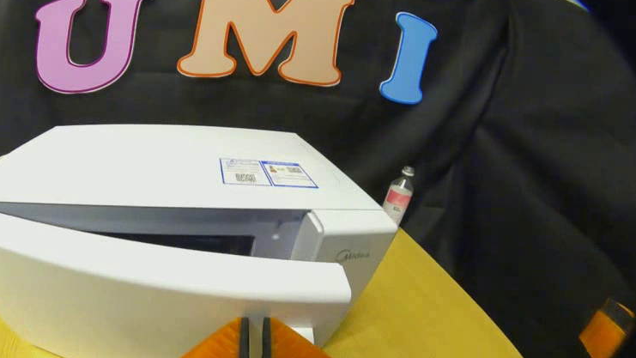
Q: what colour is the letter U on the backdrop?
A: pinkish purple
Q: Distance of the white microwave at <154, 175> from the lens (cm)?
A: 19.4 cm
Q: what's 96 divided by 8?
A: 12
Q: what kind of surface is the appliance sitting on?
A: a yellow tabletop
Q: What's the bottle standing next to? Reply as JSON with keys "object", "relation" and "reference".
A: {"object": "bottle", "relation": "next to", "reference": "microwave"}
